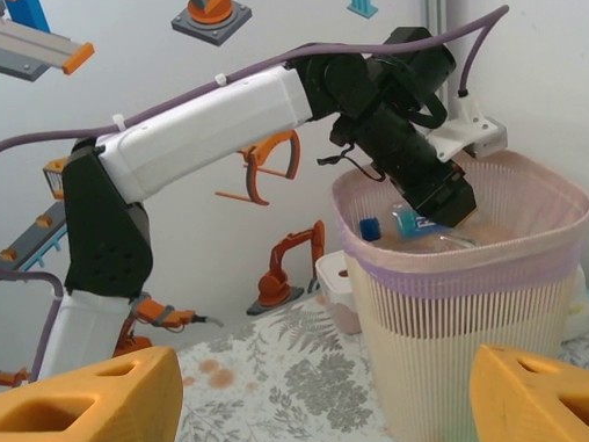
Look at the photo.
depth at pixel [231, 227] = 83.6 cm.
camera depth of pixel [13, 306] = 73.8 cm.
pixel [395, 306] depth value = 43.9 cm.
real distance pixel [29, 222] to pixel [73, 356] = 37.6 cm.
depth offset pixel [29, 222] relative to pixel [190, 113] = 32.7 cm.
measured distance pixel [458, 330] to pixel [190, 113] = 31.3 cm.
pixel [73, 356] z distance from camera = 41.3 cm.
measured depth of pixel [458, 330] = 43.0 cm.
